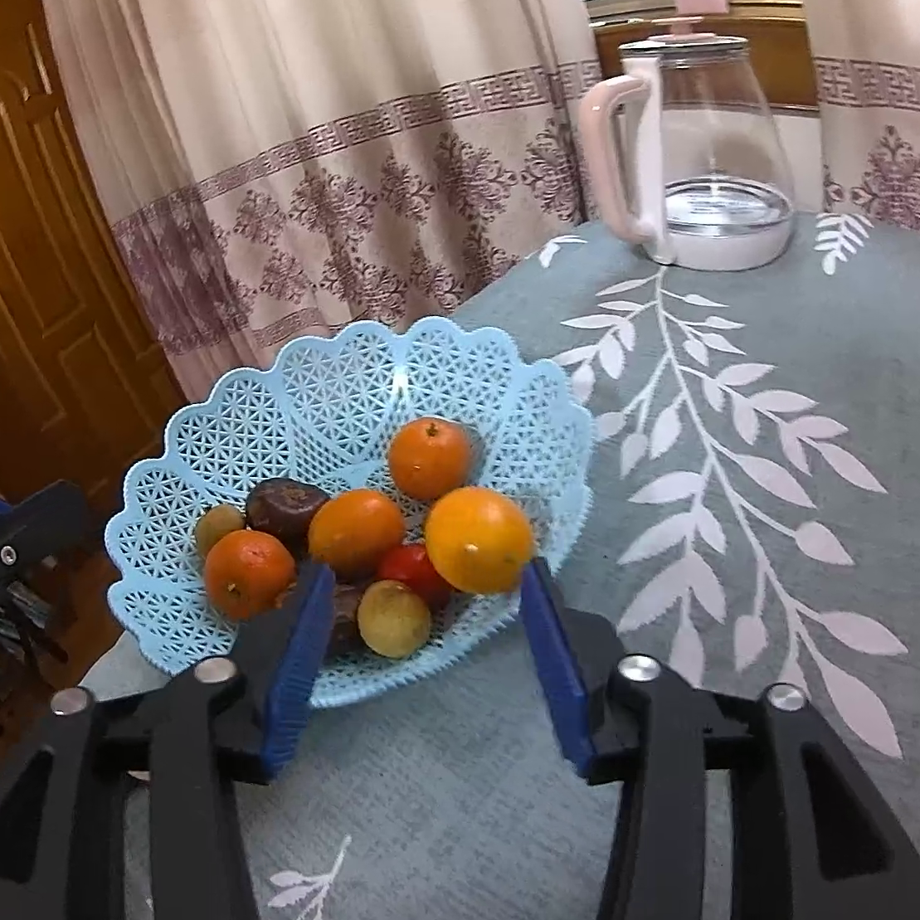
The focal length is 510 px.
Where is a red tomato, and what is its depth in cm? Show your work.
Location: (411, 568)
Edge pixels: (386, 555), (452, 592)
Apparent size = √((452 - 386)² + (592 - 555)²) = 76 px
Actual size ≈ 3.0 cm
Distance from the camera = focal length × actual size / apparent size = 510 × 3.0 / 76 = 20.1 cm
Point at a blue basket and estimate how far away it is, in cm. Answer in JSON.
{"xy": [349, 401], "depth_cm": 29.2}
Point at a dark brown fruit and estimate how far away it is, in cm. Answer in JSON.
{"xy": [284, 506], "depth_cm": 22.2}
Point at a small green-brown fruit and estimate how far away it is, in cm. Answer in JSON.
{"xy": [218, 527], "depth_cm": 21.7}
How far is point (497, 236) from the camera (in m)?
0.675
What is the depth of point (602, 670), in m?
0.076
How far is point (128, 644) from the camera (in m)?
0.231
